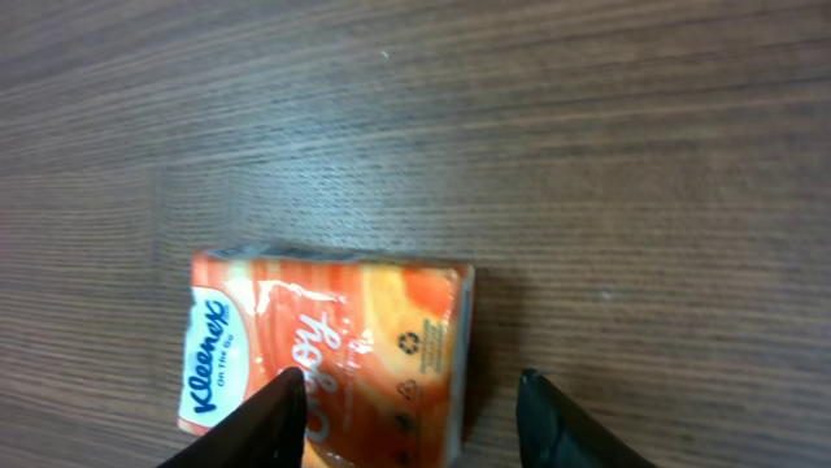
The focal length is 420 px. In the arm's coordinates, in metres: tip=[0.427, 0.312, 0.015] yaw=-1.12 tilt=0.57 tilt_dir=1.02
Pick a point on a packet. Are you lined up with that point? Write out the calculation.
Packet: pixel (353, 316)
Spot straight below the gripper: (410, 388)
Error right in the picture ≈ -0.011 m
Error up in the picture ≈ 0.016 m
Picture right, in the arm's axes = (cos(yaw), sin(yaw)) = (cos(-1.12), sin(-1.12)) = (0.436, -0.900)
Picture up, in the arm's axes = (-sin(yaw), cos(yaw)) = (0.900, 0.436)
Move = error right × picture right + error up × picture up = -0.011 × (0.436, -0.900) + 0.016 × (0.900, 0.436) = (0.010, 0.017) m
Target = tip + move = (0.427, 0.312) + (0.010, 0.017) = (0.437, 0.329) m
Length of the move = √(0.010² + 0.017²) = 0.01972 m
Lined up (within 0.02 m)? 0.01972 < 0.02, so yes
